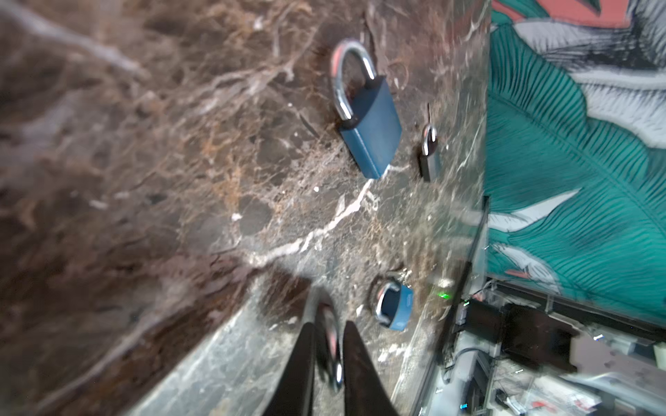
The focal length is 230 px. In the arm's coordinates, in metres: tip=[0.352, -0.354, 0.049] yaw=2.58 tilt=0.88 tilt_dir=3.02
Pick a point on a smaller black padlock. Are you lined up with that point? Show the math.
Smaller black padlock: at (428, 159)
Where the gripper would land if lowered straight down: (276, 305)
Offset right in the picture: about 0.166 m
Offset up in the picture: about 0.071 m
Picture right, in the arm's axes = (cos(yaw), sin(yaw)) = (cos(2.58), sin(2.58)) = (-0.846, 0.533)
Picture up, in the arm's axes = (-sin(yaw), cos(yaw)) = (-0.533, -0.846)
Move = offset right * picture right + offset up * picture up = 0.166 * (-0.846, 0.533) + 0.071 * (-0.533, -0.846) = (-0.178, 0.028) m
New position = tip + move = (0.352, -0.354) + (-0.178, 0.028) = (0.174, -0.326) m
Length of the move = sqrt((-0.178)^2 + 0.028^2) = 0.180 m
Lined up (within 0.02 m)? 0.180 >= 0.02, so no
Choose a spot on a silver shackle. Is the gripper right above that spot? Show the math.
Silver shackle: at (350, 45)
Where the gripper would land if lowered straight down: (276, 305)
Offset right in the picture: about 0.037 m
Offset up in the picture: about 0.120 m
Picture right, in the arm's axes = (cos(yaw), sin(yaw)) = (cos(2.58), sin(2.58)) = (-0.846, 0.533)
Picture up, in the arm's axes = (-sin(yaw), cos(yaw)) = (-0.533, -0.846)
Move = offset right * picture right + offset up * picture up = 0.037 * (-0.846, 0.533) + 0.120 * (-0.533, -0.846) = (-0.095, -0.082) m
New position = tip + move = (0.352, -0.354) + (-0.095, -0.082) = (0.257, -0.436) m
Length of the move = sqrt((-0.095)^2 + (-0.082)^2) = 0.125 m
Lined up (within 0.02 m)? 0.125 >= 0.02, so no
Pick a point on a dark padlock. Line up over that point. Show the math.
Dark padlock: at (371, 130)
Where the gripper would land if lowered straight down: (276, 305)
Offset right in the picture: about 0.052 m
Offset up in the picture: about 0.082 m
Picture right, in the arm's axes = (cos(yaw), sin(yaw)) = (cos(2.58), sin(2.58)) = (-0.846, 0.533)
Picture up, in the arm's axes = (-sin(yaw), cos(yaw)) = (-0.533, -0.846)
Move = offset right * picture right + offset up * picture up = 0.052 * (-0.846, 0.533) + 0.082 * (-0.533, -0.846) = (-0.088, -0.042) m
New position = tip + move = (0.352, -0.354) + (-0.088, -0.042) = (0.264, -0.396) m
Length of the move = sqrt((-0.088)^2 + (-0.042)^2) = 0.098 m
Lined up to begin with (within 0.02 m)? 0.098 >= 0.02, so no
